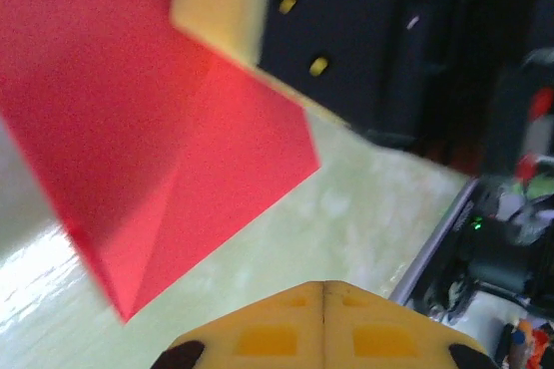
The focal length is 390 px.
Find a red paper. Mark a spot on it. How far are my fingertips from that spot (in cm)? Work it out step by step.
Where the fingertips would meet: at (323, 276), depth ≈ 9.5 cm
Red paper: at (156, 149), depth ≈ 12.2 cm
Ahead = object depth - fingertip depth = 12.2 - 9.5 = 2.7 cm
Right of the fingertips ≈ -5.2 cm
Down from the fingertips ≈ -3.1 cm
Total distance = sqrt(ahead^2 + right^2 + down^2) = sqrt(2.7^2 + (-5.2)^2 + (-3.1)^2) = 6.6 cm
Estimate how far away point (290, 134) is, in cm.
17.0
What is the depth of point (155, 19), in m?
0.11
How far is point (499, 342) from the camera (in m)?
0.67
